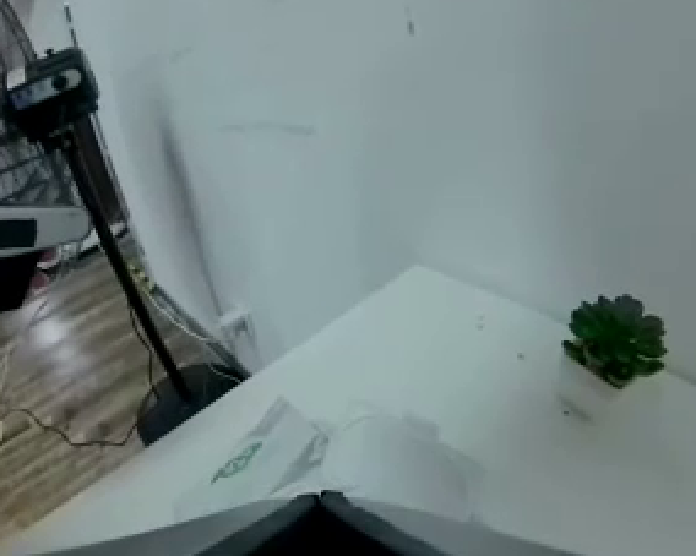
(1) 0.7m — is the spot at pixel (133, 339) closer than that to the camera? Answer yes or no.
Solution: No.
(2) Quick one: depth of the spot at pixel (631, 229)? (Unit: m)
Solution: Estimated at 0.257m.
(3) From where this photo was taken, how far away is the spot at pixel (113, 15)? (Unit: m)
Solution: I'd estimate 0.787m.
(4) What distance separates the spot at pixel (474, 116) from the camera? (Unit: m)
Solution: Close to 0.317m.
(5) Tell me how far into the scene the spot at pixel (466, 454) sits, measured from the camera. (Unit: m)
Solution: 0.233m.
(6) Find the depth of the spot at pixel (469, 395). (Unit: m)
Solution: The spot at pixel (469, 395) sits about 0.273m away.
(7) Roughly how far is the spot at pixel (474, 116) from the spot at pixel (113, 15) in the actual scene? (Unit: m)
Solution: Around 1.036m, point to point.
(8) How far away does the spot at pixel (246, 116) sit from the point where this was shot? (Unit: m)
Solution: Roughly 0.563m.
